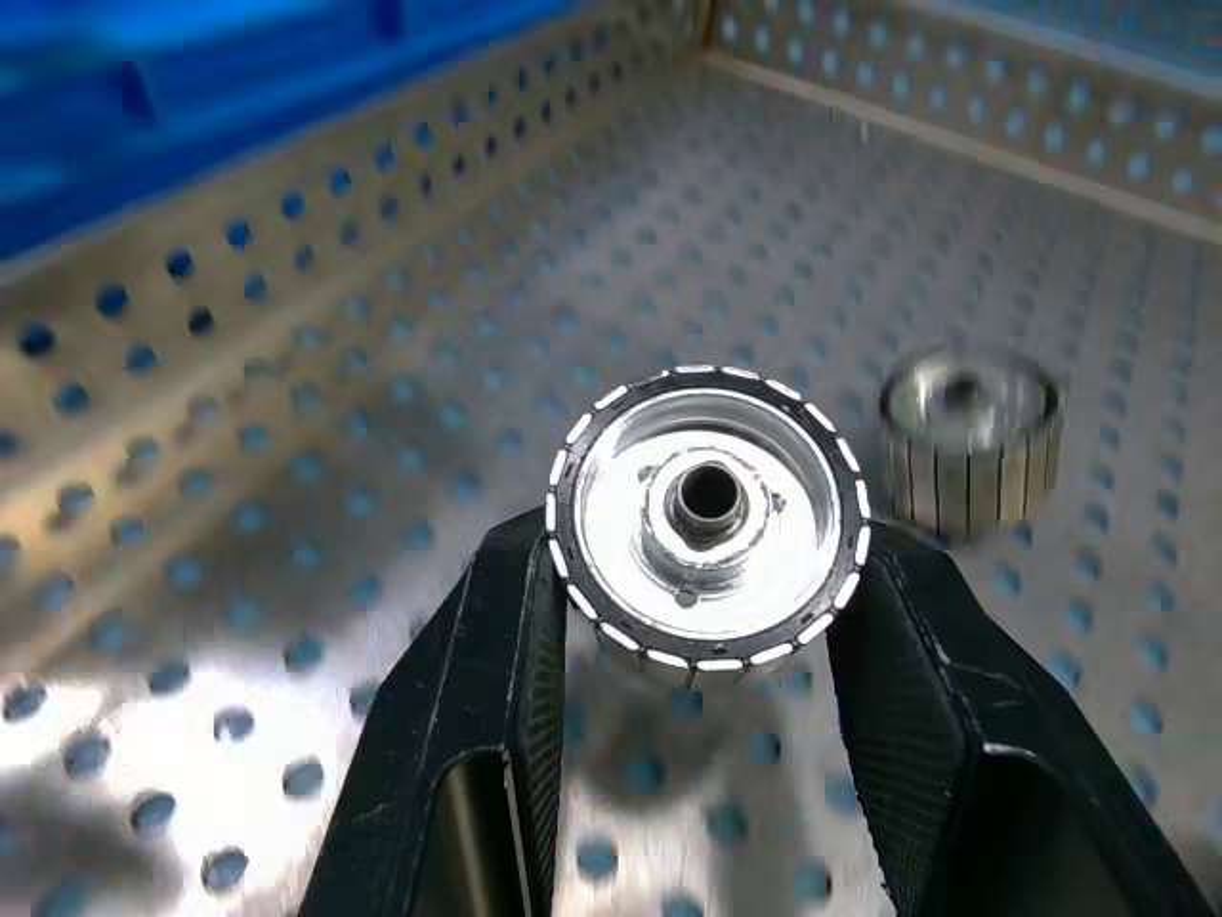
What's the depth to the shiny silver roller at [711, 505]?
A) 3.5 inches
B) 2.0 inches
A)
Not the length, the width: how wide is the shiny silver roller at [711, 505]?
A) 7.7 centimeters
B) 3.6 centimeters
B)
